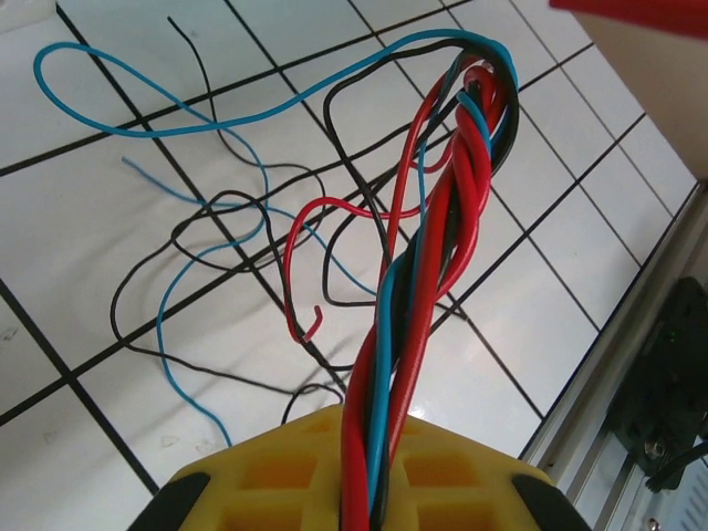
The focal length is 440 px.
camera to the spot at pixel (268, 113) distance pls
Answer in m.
around 0.28 m
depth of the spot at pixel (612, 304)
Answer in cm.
around 37 cm
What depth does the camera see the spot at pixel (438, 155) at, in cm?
around 33 cm
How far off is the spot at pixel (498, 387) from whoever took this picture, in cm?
around 29 cm
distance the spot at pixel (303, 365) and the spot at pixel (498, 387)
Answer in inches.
around 5 in
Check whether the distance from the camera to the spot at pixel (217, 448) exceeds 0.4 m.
no
